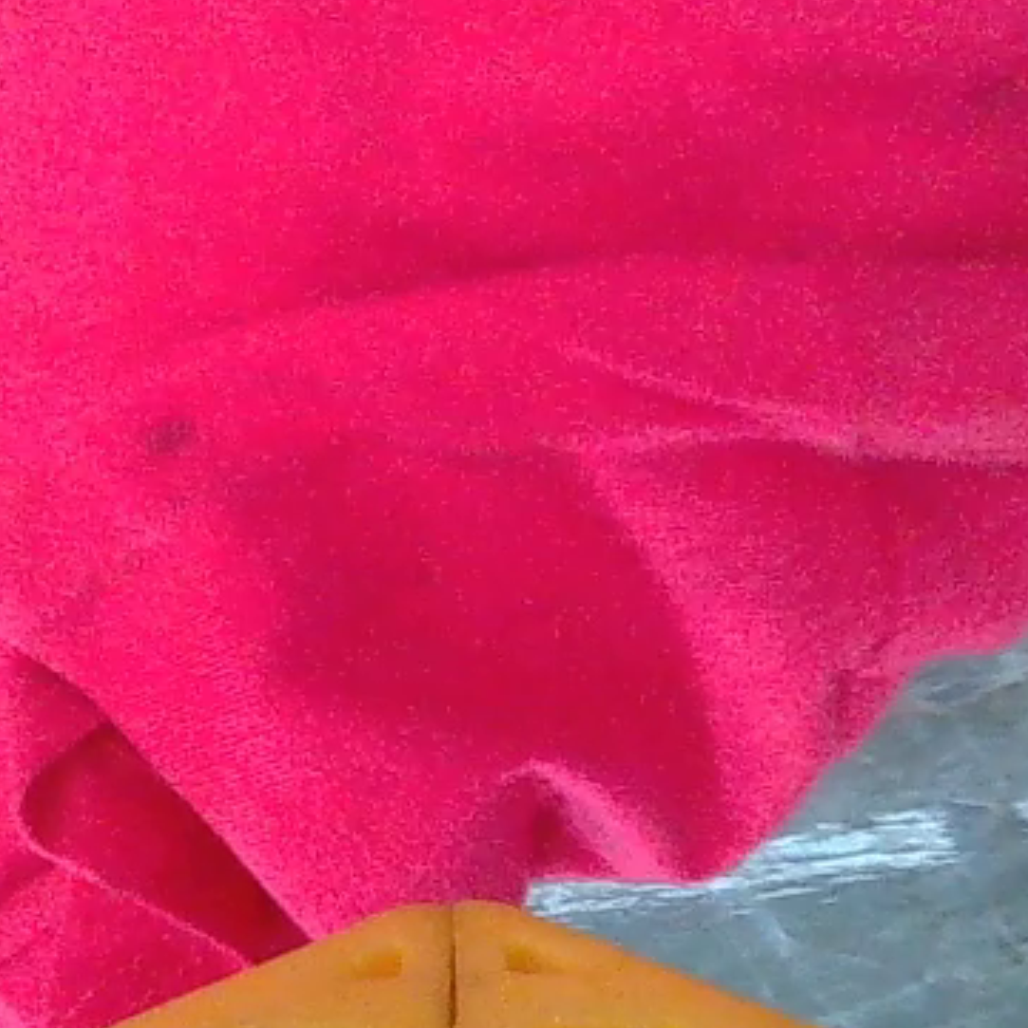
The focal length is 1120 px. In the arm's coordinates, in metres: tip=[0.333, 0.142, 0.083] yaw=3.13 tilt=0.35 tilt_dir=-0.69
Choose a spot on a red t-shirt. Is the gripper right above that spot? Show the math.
Red t-shirt: at (420, 354)
Going straight down, the gripper lands at: (542, 773)
Error right in the picture ≈ -0.019 m
Error up in the picture ≈ 0.046 m
Picture right, in the arm's axes = (cos(yaw), sin(yaw)) = (cos(3.13), sin(3.13)) = (-1.000, 0.012)
Picture up, in the arm's axes = (-sin(yaw), cos(yaw)) = (-0.012, -1.000)
Move = error right * picture right + error up * picture up = -0.019 * (-1.000, 0.012) + 0.046 * (-0.012, -1.000) = (0.018, -0.046) m
Goal = tip + move = (0.333, 0.142) + (0.018, -0.046) = (0.351, 0.096) m
Distance to move = sqrt(0.018^2 + (-0.046)^2) = 0.049 m
Lined up (within 0.02 m)? 0.049 >= 0.02, so no
